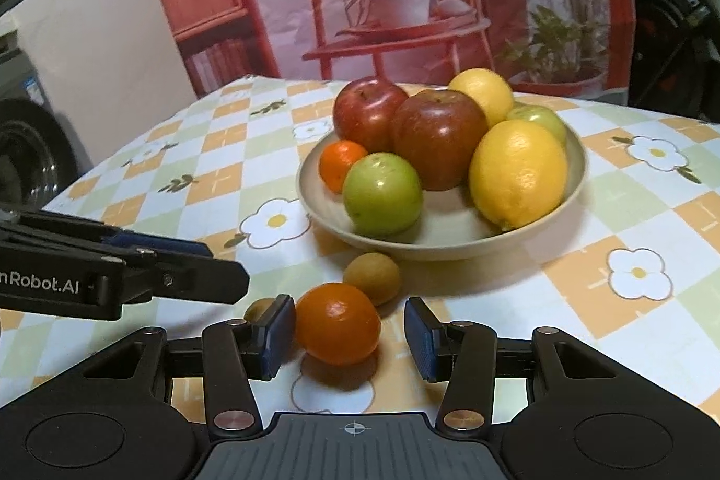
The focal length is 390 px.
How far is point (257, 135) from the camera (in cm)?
41.5
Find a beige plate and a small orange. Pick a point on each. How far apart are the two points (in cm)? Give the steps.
Beige plate: pixel (450, 230), depth ≈ 22.2 cm
Small orange: pixel (337, 322), depth ≈ 13.2 cm
Gap across the image ≈ 6.9 cm
Depth gap = 22.2 − 13.2 = 9.0 cm
Straight-line distance = √(gap across the image² + depth gap²) = √(6.9² + 9.0²) = 11.3 cm
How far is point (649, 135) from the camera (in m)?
0.26
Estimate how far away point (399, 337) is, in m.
0.17
